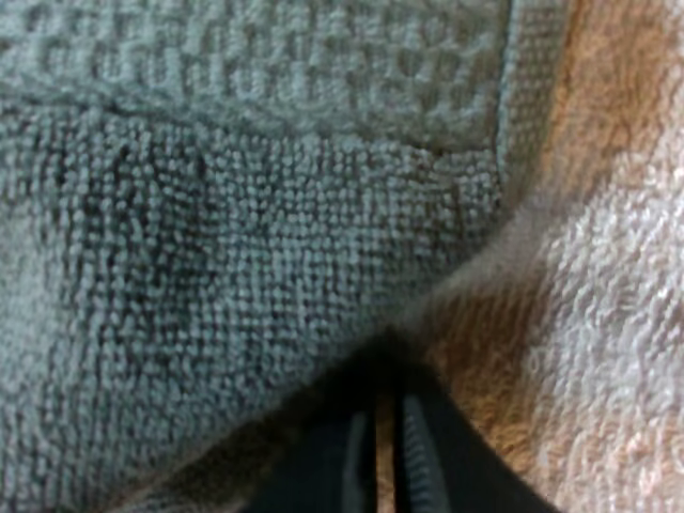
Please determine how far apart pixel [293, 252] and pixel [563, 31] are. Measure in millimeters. 57 millimeters.
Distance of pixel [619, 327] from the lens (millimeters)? 112 millimeters.
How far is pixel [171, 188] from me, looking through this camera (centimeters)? 9.8 centimeters.
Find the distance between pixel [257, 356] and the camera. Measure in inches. 3.9 inches.
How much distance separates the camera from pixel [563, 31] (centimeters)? 10.7 centimeters.
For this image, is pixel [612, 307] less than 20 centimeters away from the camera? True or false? True.
